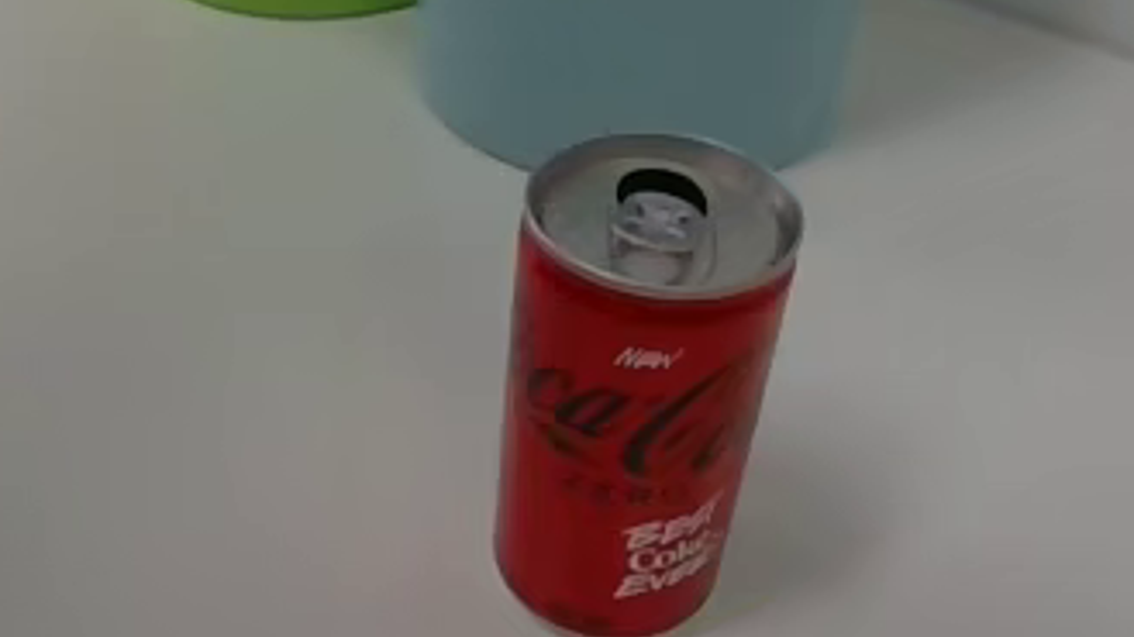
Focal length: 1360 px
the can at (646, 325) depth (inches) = 10
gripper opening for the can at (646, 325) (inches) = 2
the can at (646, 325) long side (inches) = 4
